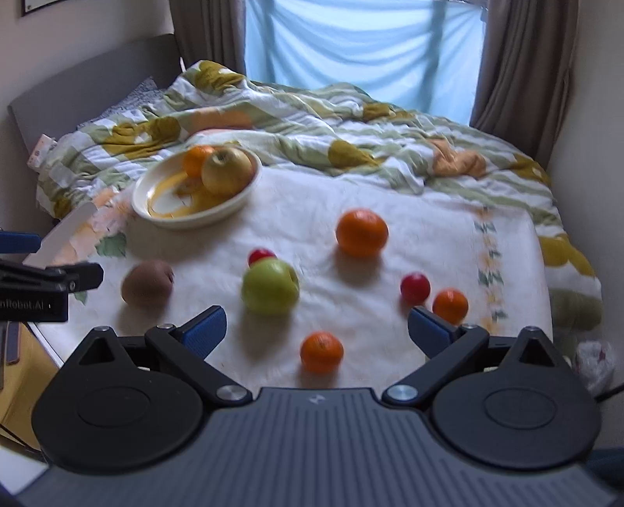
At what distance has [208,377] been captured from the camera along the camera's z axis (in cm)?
6.3

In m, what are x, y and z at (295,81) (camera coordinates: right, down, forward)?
(-0.116, -0.904, 1.494)

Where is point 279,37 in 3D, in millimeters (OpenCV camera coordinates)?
(-199, -1133, 1337)

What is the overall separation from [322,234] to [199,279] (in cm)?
15.1

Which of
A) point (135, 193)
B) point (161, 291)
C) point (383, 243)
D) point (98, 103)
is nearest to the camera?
point (161, 291)

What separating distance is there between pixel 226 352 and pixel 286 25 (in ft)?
5.417

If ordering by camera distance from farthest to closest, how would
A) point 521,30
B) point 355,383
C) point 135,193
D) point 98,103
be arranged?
point 98,103, point 521,30, point 135,193, point 355,383

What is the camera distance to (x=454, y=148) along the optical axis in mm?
924

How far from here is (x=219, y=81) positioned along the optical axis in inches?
39.84

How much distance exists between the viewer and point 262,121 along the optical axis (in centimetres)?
95.2

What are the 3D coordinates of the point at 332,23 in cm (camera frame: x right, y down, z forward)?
(9.1, -112.3, 120.4)

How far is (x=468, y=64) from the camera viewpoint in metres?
1.114

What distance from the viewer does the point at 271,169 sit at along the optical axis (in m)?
0.452

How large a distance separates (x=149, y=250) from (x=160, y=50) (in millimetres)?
1560

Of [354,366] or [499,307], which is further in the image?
[499,307]

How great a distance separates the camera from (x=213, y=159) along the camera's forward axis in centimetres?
35.6

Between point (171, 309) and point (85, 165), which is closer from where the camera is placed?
point (171, 309)

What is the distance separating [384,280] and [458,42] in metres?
1.413

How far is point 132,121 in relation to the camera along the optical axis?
912 millimetres

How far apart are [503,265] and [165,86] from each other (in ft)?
5.751

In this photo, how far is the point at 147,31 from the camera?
3.687 ft

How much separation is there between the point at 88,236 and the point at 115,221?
5.0cm
